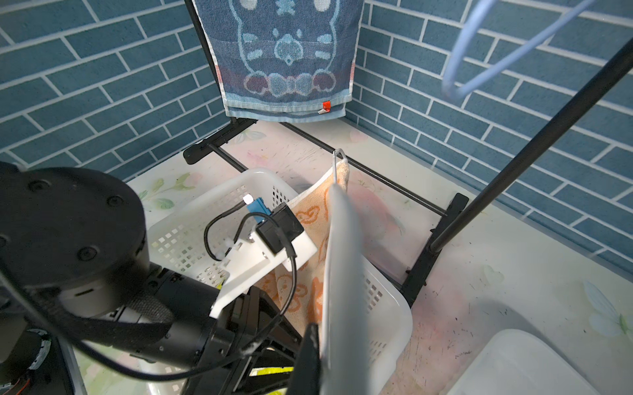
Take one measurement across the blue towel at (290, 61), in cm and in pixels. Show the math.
True size ~ 23.0 cm
Edges: (214, 61), (354, 61)
Size in pixels = 354 - 214 = 140 px
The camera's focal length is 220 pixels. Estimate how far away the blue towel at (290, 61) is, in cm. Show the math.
Depth = focal length * true size / size in pixels = 220 * 23.0 / 140 = 36.1 cm
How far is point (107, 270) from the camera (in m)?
0.110
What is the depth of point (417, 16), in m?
0.423
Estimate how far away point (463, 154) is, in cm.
50.9
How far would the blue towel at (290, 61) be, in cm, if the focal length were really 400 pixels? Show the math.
Depth = focal length * true size / size in pixels = 400 * 23.0 / 140 = 65.7 cm
